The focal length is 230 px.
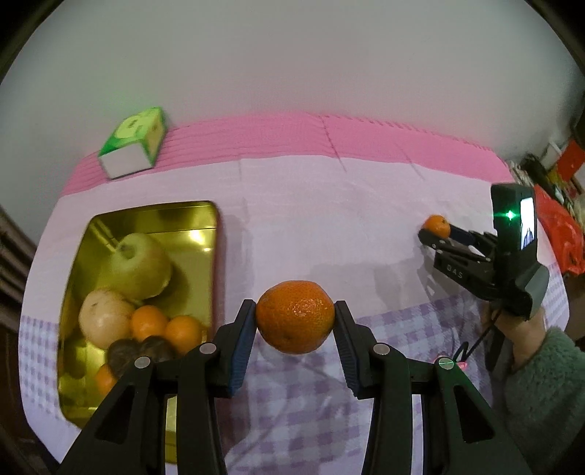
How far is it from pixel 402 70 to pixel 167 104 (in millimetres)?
468

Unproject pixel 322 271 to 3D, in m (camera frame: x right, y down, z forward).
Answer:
(0.029, 0.025, 0.226)

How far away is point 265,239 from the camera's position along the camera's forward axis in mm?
241

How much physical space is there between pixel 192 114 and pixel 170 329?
39.0 cm

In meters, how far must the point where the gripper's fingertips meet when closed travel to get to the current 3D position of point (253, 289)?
0.09

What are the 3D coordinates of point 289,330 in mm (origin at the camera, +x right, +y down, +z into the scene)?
(-2, 38, 98)

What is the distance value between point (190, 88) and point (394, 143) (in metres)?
0.40

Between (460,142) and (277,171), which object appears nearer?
(277,171)

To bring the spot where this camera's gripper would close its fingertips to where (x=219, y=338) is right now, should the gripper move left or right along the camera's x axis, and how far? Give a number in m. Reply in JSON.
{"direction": "left", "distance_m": 0.030}

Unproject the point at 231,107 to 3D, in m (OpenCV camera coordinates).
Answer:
(-0.118, -0.266, 0.358)

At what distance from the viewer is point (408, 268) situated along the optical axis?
236 millimetres

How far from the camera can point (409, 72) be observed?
1.018 ft

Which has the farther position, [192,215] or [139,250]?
[192,215]

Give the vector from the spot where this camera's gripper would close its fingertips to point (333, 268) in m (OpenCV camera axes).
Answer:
(0.041, -0.013, 0.099)

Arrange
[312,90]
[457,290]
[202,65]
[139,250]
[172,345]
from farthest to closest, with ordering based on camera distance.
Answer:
[312,90] > [202,65] > [457,290] > [139,250] > [172,345]

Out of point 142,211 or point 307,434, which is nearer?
point 307,434

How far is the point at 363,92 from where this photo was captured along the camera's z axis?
0.36 m

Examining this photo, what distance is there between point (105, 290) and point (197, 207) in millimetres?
126

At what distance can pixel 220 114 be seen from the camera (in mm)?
366

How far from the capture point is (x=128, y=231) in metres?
0.22

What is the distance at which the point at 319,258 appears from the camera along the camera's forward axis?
0.768ft

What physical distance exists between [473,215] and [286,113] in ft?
1.30

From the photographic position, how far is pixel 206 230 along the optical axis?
241mm

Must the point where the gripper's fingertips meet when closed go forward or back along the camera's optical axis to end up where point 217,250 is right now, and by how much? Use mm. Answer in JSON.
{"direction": "forward", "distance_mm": 56}

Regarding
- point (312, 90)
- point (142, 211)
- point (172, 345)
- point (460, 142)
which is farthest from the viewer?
point (460, 142)

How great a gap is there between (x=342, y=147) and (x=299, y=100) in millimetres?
135

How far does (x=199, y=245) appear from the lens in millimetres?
231
